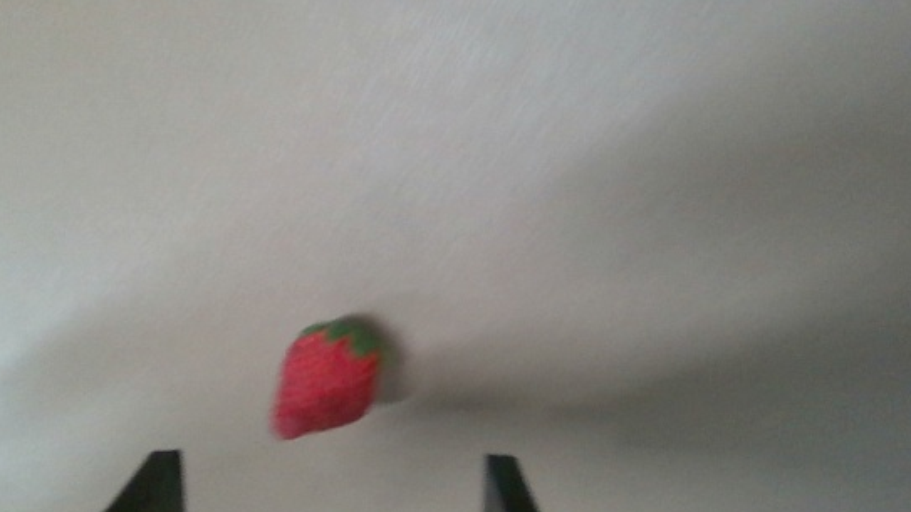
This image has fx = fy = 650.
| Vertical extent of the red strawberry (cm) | 2.6 |
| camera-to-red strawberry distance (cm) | 19.8 |
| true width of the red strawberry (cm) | 3.1 |
